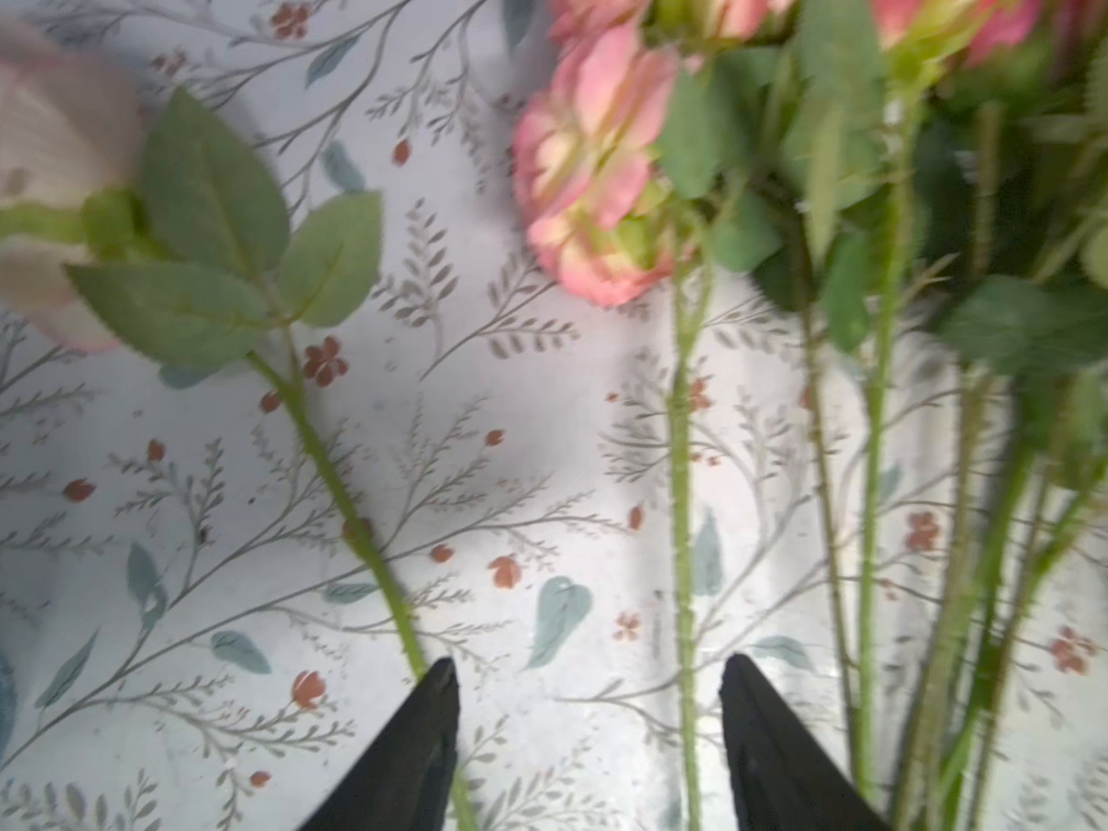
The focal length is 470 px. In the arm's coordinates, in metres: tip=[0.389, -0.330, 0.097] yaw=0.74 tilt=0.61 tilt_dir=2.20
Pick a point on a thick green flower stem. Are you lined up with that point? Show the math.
Thick green flower stem: pixel (291, 390)
Where the gripper would land if lowered straight down: (569, 594)
Error right in the picture ≈ -0.104 m
Error up in the picture ≈ 0.072 m
Picture right, in the arm's axes = (cos(yaw), sin(yaw)) = (cos(0.74), sin(0.74)) = (0.738, 0.674)
Picture up, in the arm's axes = (-sin(yaw), cos(yaw)) = (-0.674, 0.738)
Move = error right * picture right + error up * picture up = -0.104 * (0.738, 0.674) + 0.072 * (-0.674, 0.738) = (-0.125, -0.017) m
New position = tip + move = (0.389, -0.330) + (-0.125, -0.017) = (0.264, -0.347) m
Length of the move = sqrt((-0.125)^2 + (-0.017)^2) = 0.126 m
Lined up (within 0.02 m)? 0.126 >= 0.02, so no
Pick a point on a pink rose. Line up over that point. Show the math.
Pink rose: pixel (591, 125)
Where the gripper would land if lowered straight down: (569, 594)
Error right in the picture ≈ 0.004 m
Error up in the picture ≈ 0.138 m
Picture right, in the arm's axes = (cos(yaw), sin(yaw)) = (cos(0.74), sin(0.74)) = (0.738, 0.674)
Picture up, in the arm's axes = (-sin(yaw), cos(yaw)) = (-0.674, 0.738)
Move = error right * picture right + error up * picture up = 0.004 * (0.738, 0.674) + 0.138 * (-0.674, 0.738) = (-0.090, 0.105) m
New position = tip + move = (0.389, -0.330) + (-0.090, 0.105) = (0.299, -0.225) m
Length of the move = sqrt((-0.090)^2 + 0.105^2) = 0.138 m
Lined up to begin with (within 0.02 m)? 0.138 >= 0.02, so no
